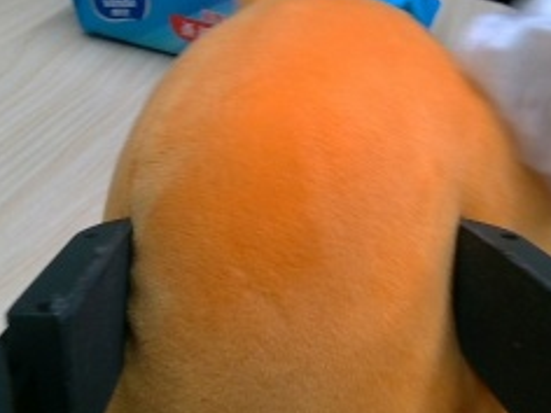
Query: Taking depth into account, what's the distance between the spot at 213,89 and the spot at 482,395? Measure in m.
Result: 0.069 meters
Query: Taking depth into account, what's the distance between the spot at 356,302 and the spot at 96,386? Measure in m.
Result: 0.039 meters
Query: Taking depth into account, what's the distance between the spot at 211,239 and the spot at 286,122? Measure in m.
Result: 0.022 meters
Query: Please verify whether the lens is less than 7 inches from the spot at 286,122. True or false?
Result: true
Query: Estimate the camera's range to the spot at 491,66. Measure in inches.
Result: 3.8 inches
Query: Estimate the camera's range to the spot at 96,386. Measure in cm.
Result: 7.1 centimeters
